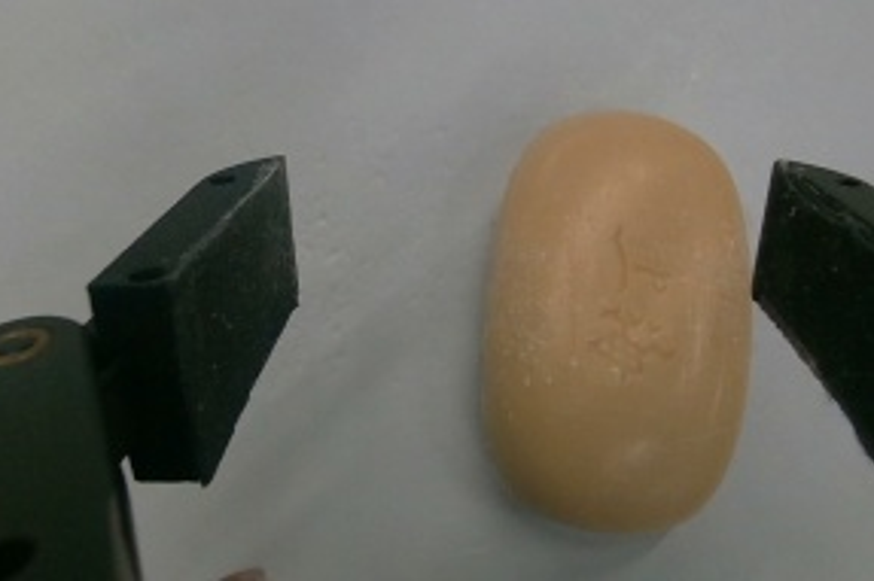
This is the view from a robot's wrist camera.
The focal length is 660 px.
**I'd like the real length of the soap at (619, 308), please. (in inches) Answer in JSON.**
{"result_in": 3.6}

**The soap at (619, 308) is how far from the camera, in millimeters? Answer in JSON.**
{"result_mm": 137}

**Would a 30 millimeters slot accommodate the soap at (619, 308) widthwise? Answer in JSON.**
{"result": false}

